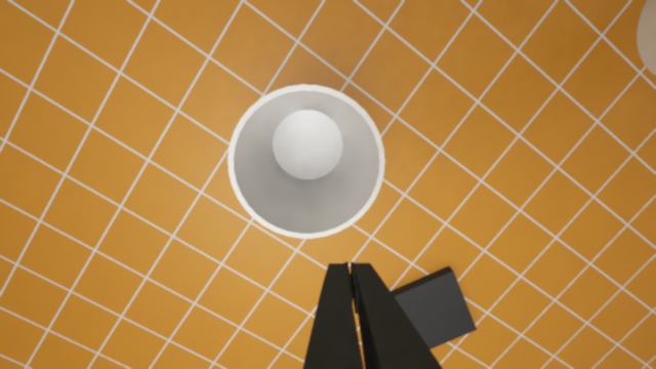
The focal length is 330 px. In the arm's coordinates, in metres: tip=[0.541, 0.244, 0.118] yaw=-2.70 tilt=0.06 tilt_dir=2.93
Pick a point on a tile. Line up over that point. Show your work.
Tile: pixel (436, 308)
Going straight down, the gripper lands at: (334, 206)
Offset right in the image ≈ 0.102 m
Offset up in the image ≈ -0.120 m
Image right, in the arm's axes = (cos(yaw), sin(yaw)) = (cos(-2.70), sin(-2.70)) = (-0.904, -0.427)
Image up, in the arm's axes = (-sin(yaw), cos(yaw)) = (0.427, -0.904)
Move = offset right × image right + offset up × image up = 0.102 × (-0.904, -0.427) + (-0.120) × (0.427, -0.904) = (-0.143, 0.065) m
Target = tip + move = (0.541, 0.244) + (-0.143, 0.065) = (0.398, 0.309) m
Length of the move = √((-0.143)² + 0.065²) = 0.157 m
Lined up already (within 0.02 m)? 0.157 ≥ 0.02, so no
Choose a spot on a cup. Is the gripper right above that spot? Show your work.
Cup: pixel (305, 161)
Going straight down, the gripper lands at: (334, 206)
Offset right in the image ≈ -0.019 m
Offset up in the image ≈ 0.021 m
Image right, in the arm's axes = (cos(yaw), sin(yaw)) = (cos(-2.70), sin(-2.70)) = (-0.904, -0.427)
Image up, in the arm's axes = (-sin(yaw), cos(yaw)) = (0.427, -0.904)
Move = offset right × image right + offset up × image up = -0.019 × (-0.904, -0.427) + 0.021 × (0.427, -0.904) = (0.026, -0.011) m
Target = tip + move = (0.541, 0.244) + (0.026, -0.011) = (0.567, 0.233) m
Length of the move = √(0.026² + (-0.011)²) = 0.028 m
Lined up (within 0.02 m)? 0.028 ≥ 0.02, so no
